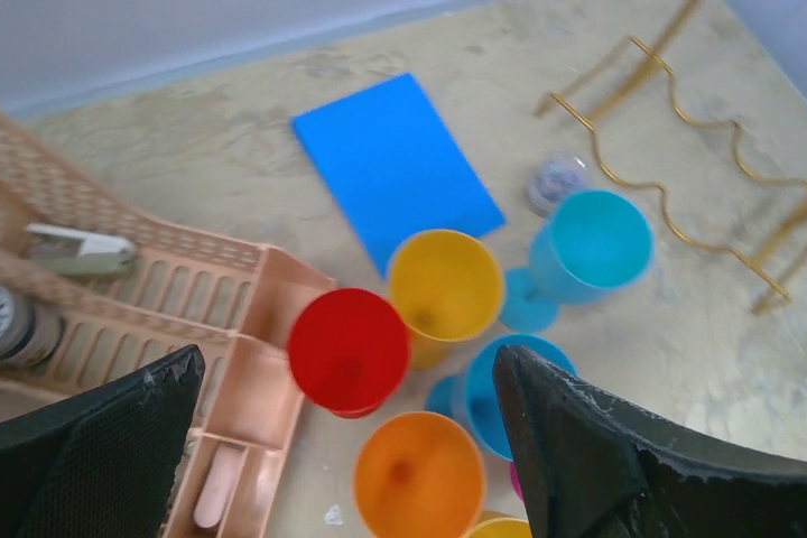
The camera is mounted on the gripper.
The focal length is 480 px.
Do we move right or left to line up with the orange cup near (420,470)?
Right
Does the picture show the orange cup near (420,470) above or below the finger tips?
Below
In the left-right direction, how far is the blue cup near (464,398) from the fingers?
0.061 metres to the right
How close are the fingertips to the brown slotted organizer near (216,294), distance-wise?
0.384 metres
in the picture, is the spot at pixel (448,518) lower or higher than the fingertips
Lower
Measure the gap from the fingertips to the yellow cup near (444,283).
0.267 metres
